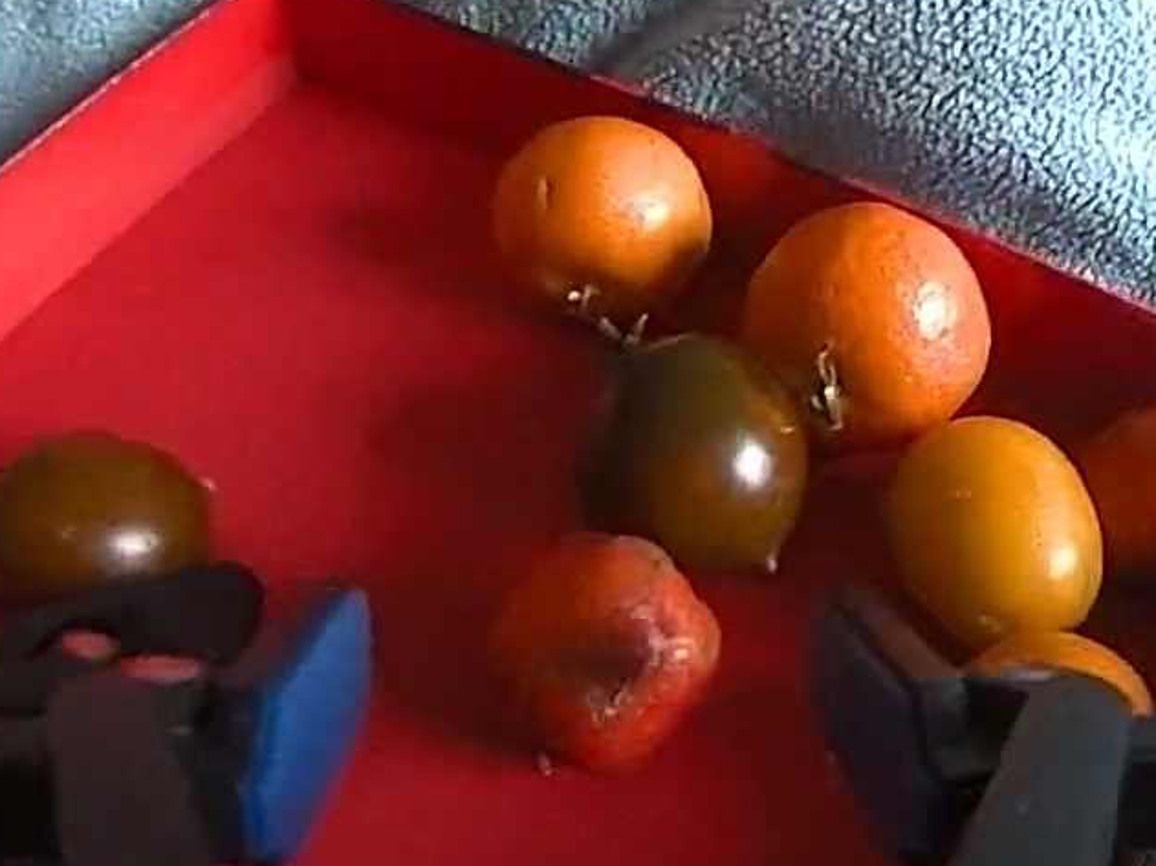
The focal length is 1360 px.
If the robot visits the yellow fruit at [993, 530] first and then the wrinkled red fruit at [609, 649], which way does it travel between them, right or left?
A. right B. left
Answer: B. left
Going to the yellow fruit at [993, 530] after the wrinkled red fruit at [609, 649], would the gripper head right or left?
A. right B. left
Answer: A. right
